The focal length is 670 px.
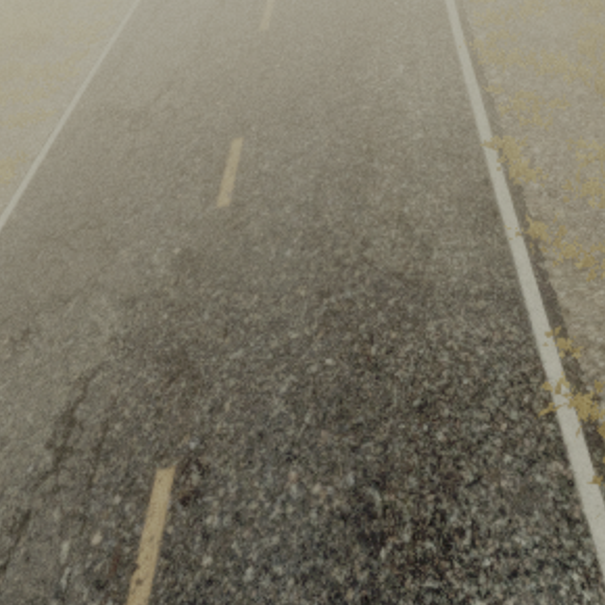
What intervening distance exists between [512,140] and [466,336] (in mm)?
3637

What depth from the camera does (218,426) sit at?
6439 millimetres

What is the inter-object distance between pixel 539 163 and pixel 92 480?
21.2ft

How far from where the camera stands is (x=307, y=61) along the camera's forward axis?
11936 mm

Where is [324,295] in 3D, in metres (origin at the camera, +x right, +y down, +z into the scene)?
(0.28, -0.07, 7.40)

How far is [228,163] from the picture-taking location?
394 inches

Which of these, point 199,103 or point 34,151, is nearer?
point 199,103

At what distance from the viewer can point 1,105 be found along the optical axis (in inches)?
580

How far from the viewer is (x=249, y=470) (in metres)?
5.97

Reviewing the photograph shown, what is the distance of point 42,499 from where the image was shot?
6.42 metres

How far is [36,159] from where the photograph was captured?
1206 cm

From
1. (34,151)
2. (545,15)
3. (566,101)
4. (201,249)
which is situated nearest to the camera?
(201,249)

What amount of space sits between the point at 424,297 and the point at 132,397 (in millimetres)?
3179

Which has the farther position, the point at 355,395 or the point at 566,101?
the point at 566,101

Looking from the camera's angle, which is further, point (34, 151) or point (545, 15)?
point (34, 151)

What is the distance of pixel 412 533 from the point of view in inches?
202

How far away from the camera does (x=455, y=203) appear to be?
807cm

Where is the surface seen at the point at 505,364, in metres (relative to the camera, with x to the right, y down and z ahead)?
(1.95, 0.59, 6.11)

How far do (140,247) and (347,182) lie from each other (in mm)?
2809

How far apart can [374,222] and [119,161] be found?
4820mm

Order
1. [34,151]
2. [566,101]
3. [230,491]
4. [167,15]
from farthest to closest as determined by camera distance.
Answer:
[167,15], [34,151], [566,101], [230,491]

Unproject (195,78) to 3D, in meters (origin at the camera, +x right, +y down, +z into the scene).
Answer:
(-1.84, -4.03, 12.61)

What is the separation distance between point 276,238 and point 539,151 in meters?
3.72
